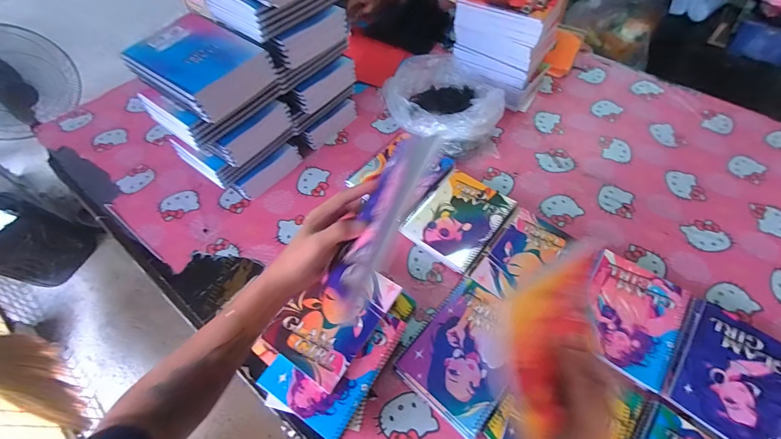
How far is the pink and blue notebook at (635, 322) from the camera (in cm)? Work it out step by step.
Endpoints: (652, 272), (616, 369)
True span ~ 17.2 cm
Span in the image = sqrt((652 - 616)**2 + (369 - 272)**2) = 103 px
Focal length ~ 350 px
Distance = focal length * true span / span in the image = 350 * 17.2 / 103 = 58.4 cm
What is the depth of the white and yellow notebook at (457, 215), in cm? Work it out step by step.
Endpoints: (484, 183), (430, 254)
True span ~ 17.9 cm
Span in the image = sqrt((484 - 430)**2 + (254 - 183)**2) = 89 px
Distance = focal length * true span / span in the image = 350 * 17.9 / 89 = 70.4 cm
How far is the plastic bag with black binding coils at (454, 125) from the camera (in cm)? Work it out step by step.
Endpoints: (396, 70), (492, 134)
True span ~ 28.2 cm
Span in the image = sqrt((492 - 396)**2 + (134 - 70)**2) = 115 px
Distance = focal length * true span / span in the image = 350 * 28.2 / 115 = 85.8 cm
